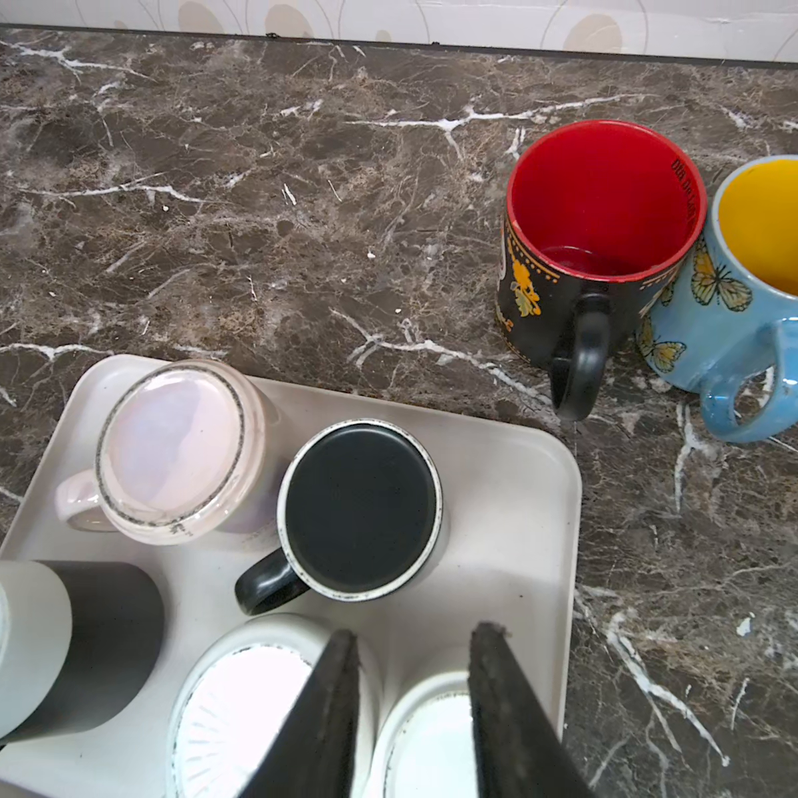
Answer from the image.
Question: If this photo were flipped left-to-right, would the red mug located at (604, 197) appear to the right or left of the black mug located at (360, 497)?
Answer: Left

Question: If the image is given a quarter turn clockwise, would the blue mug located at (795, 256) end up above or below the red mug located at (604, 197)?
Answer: Below

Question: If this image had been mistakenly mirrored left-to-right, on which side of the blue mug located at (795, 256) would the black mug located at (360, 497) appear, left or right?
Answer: Right

